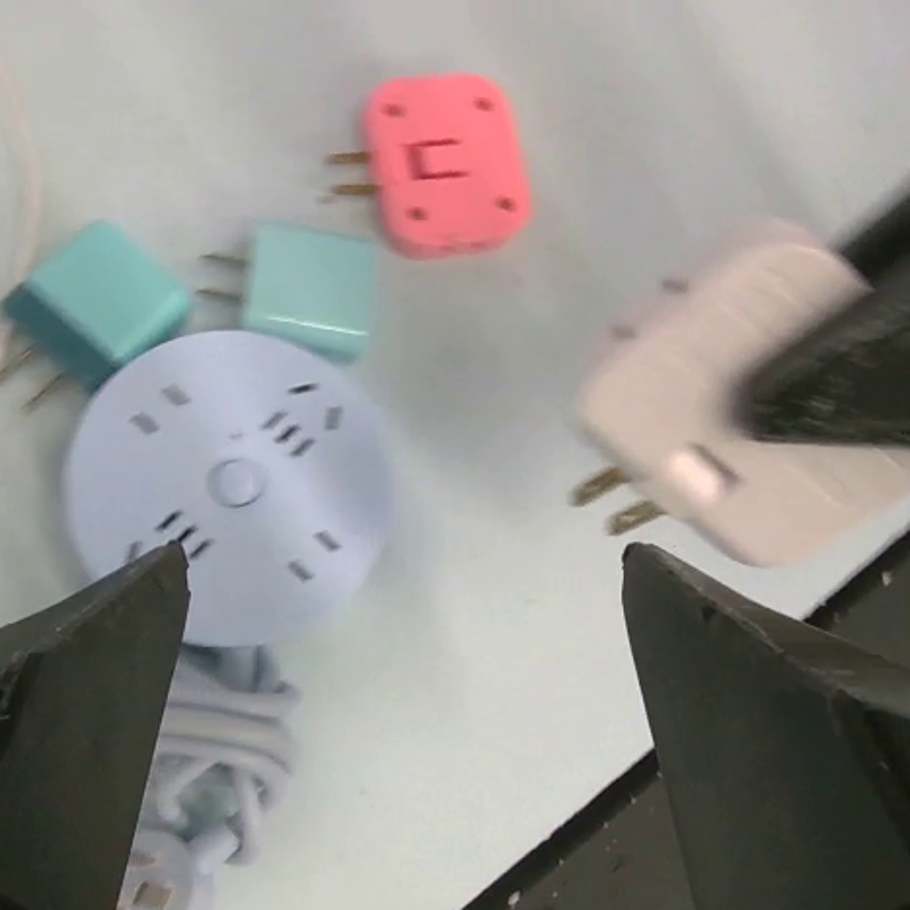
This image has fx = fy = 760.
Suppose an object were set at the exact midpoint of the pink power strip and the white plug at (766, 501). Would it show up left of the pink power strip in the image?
No.
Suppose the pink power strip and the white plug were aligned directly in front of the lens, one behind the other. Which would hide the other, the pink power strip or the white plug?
The white plug.
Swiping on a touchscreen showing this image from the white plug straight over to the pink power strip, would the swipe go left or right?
Left.
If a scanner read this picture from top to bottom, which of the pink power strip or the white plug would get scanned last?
The white plug.
